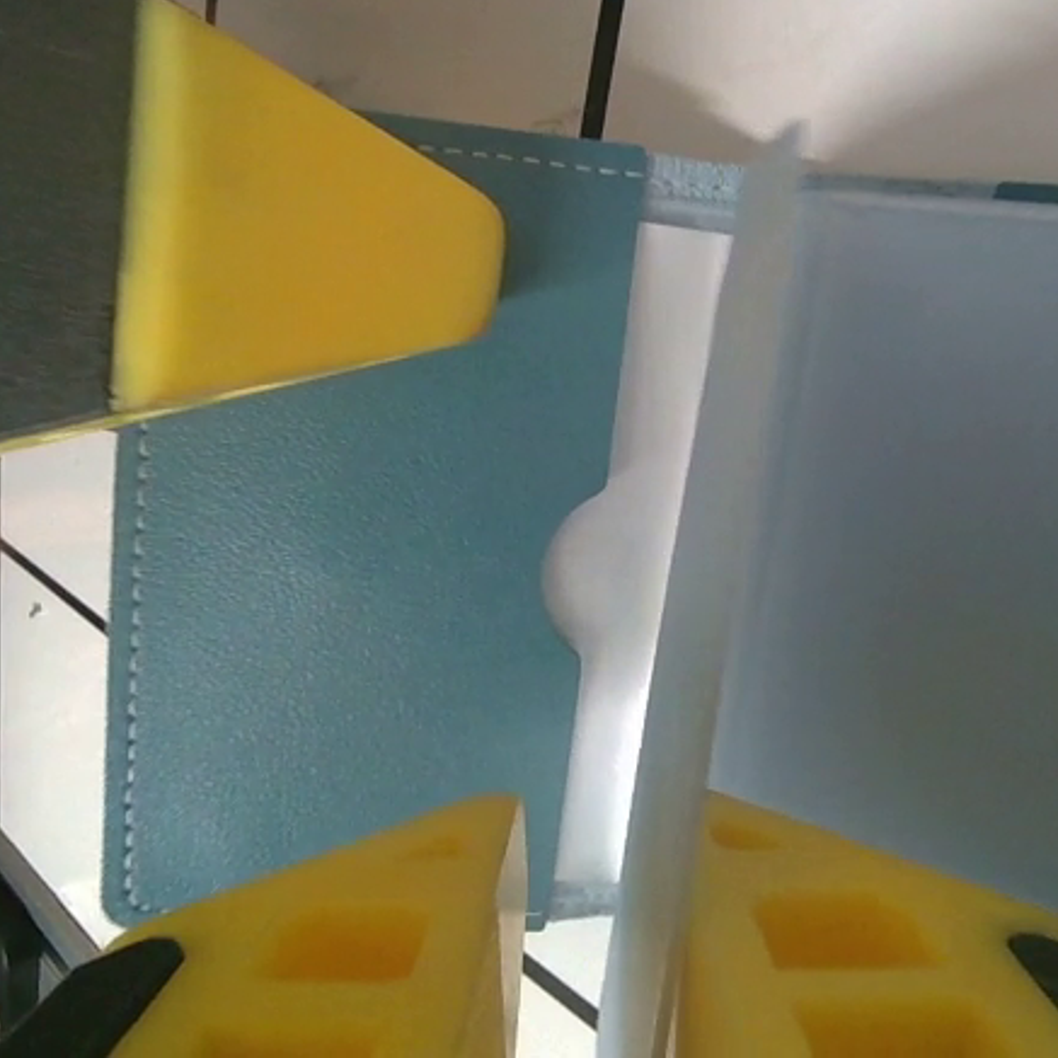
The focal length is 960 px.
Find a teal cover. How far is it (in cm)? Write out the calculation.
Pixel: (340, 657)
Edge pixels: (117, 502), (542, 556)
Apparent size = sqrt((542 - 117)^2 + (556 - 502)^2) = 428 px
Real size ≈ 5.2 cm
Distance = focal length * real size / apparent size = 960 * 5.2 / 428 = 11.7 cm
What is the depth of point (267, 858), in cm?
12.1
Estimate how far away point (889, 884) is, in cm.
7.0
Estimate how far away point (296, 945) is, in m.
0.068
